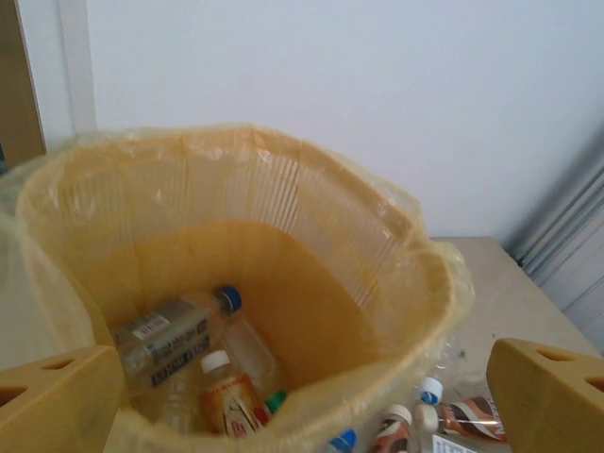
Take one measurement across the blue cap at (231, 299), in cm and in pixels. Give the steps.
True span ≈ 3.2 cm
Opposite edges: (224, 286), (237, 309)
Span in pixels = √((237 - 224)² + (309 - 286)²) = 26 px
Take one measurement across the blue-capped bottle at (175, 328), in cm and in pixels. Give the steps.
True span ≈ 6.6 cm
Opposite edges: (163, 304), (192, 359)
Span in pixels = √((192 - 163)² + (359 - 304)²) = 62 px
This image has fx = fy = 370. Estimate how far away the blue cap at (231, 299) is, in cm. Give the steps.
Distance = focal length × true span / span in pixels = 370 × 3.2 / 26 = 45.5 cm
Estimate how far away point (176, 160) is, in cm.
31.1
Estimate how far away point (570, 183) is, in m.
0.796
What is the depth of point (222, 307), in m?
0.426
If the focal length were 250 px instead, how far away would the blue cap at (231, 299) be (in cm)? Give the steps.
Distance = focal length × true span / span in pixels = 250 × 3.2 / 26 = 30.8 cm
